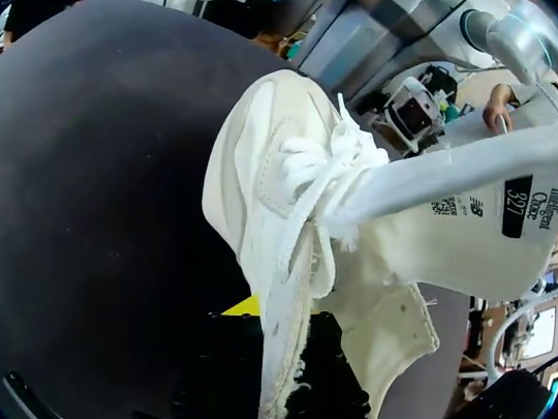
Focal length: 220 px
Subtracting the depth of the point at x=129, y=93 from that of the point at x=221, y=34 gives 139 millimetres.
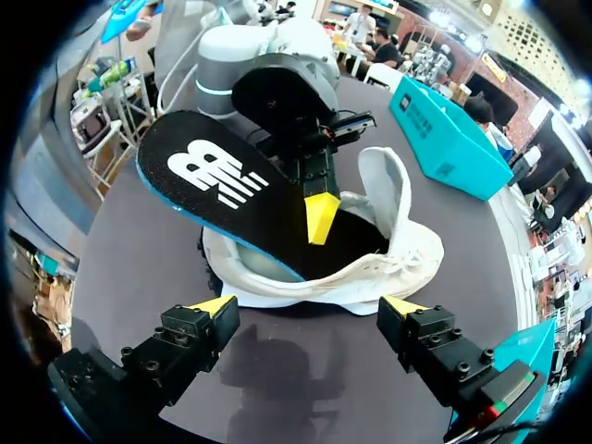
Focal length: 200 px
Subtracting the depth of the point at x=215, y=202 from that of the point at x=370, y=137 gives 320 millimetres.
